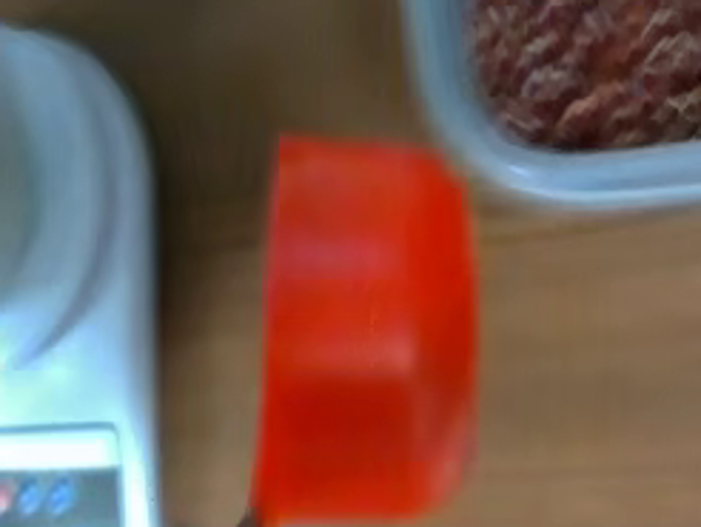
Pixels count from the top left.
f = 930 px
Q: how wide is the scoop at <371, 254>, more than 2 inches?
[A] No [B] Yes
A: A
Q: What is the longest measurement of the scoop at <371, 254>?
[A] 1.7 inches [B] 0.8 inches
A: A
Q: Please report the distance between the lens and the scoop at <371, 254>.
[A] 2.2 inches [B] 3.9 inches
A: B
